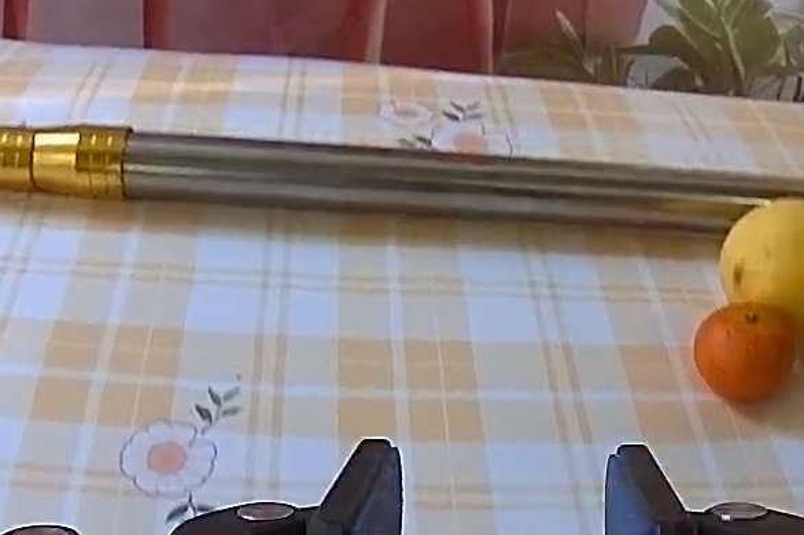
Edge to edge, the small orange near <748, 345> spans 3.8 centimetres.
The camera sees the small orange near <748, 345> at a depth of 36.1 centimetres.
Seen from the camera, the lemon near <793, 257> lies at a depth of 37.9 centimetres.
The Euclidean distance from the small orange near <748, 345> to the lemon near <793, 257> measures 4.2 centimetres.
